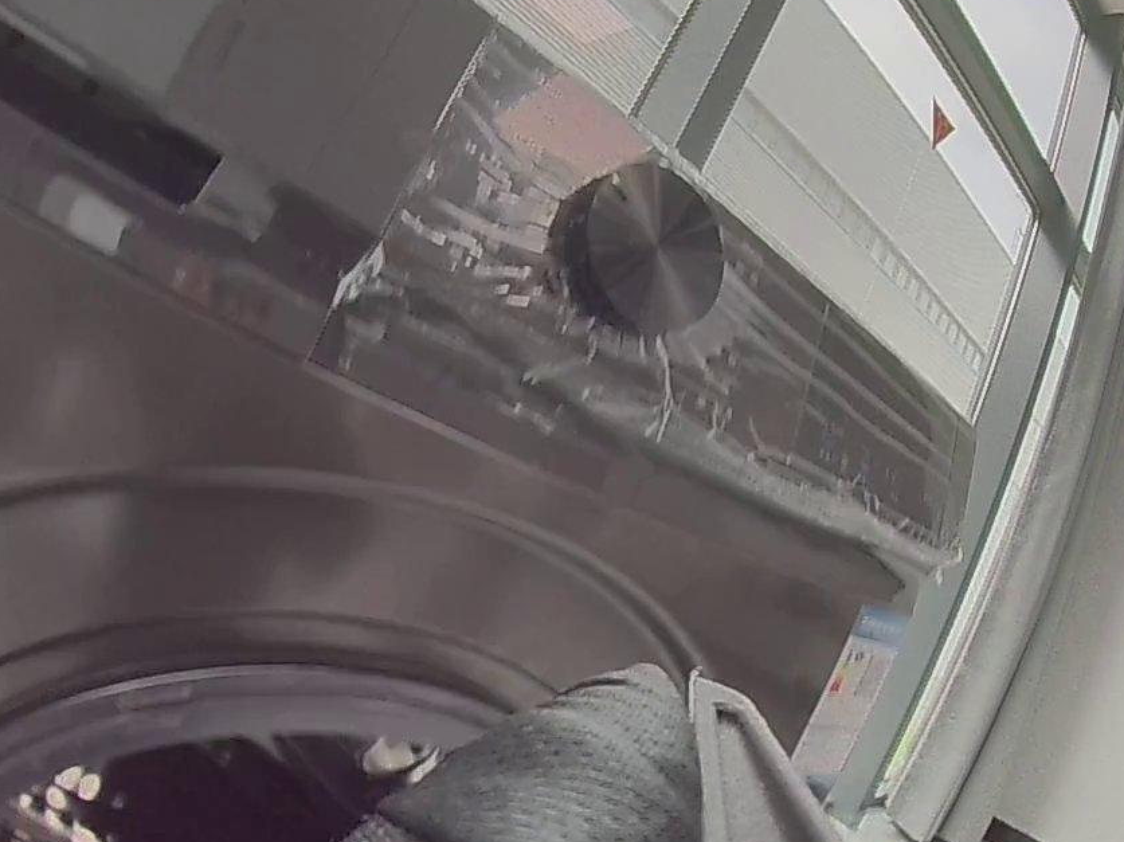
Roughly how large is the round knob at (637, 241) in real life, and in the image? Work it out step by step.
Real size: about 5.5 cm
Opposite edges: (609, 175), (675, 329)
Size in the image = sqrt((675 - 609)^2 + (329 - 175)^2) = 168 px
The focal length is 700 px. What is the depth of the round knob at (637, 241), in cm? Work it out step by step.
Depth = focal length * real size / size in the image = 700 * 5.5 / 168 = 22.9 cm
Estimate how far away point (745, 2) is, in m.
1.13
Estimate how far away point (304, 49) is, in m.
0.17
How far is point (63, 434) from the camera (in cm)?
14.6
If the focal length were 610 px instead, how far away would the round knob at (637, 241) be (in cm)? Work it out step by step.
Depth = focal length * real size / size in the image = 610 * 5.5 / 168 = 20.0 cm
